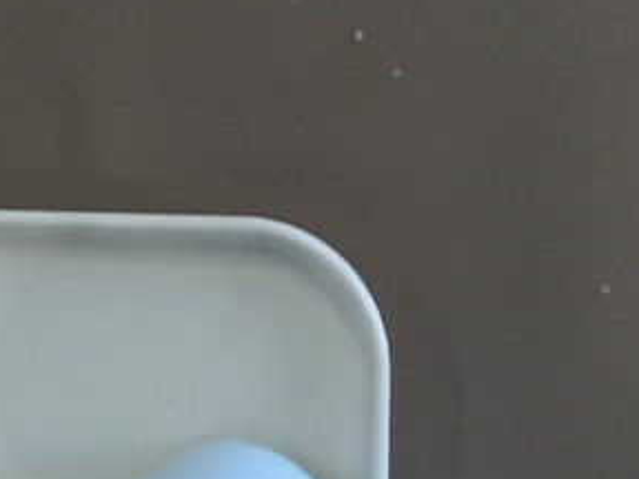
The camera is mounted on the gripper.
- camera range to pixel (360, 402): 256 mm
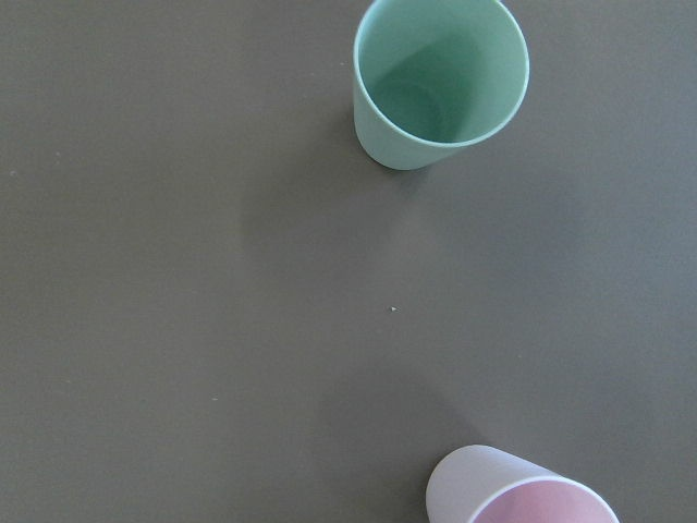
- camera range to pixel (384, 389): 286 mm
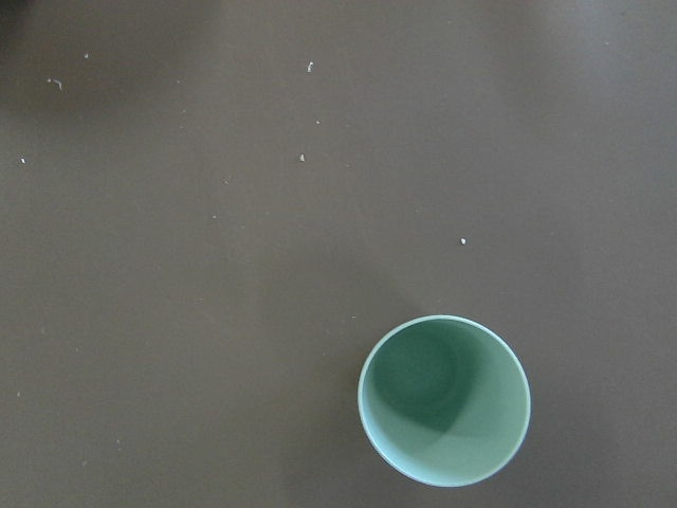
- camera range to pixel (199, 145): 308 mm
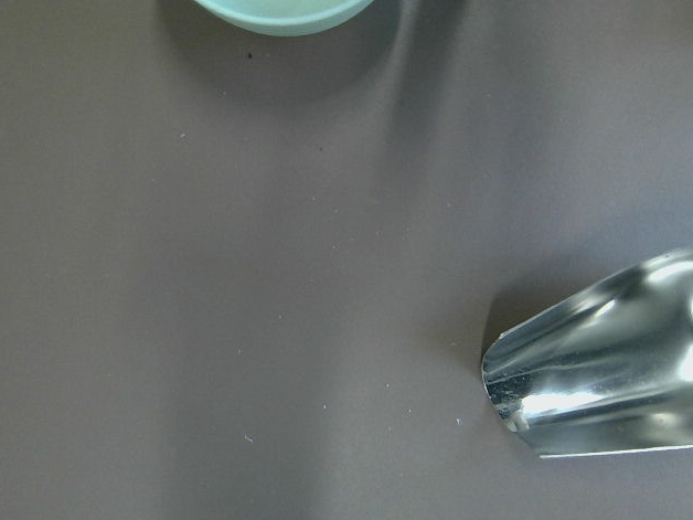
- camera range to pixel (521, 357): 270 mm
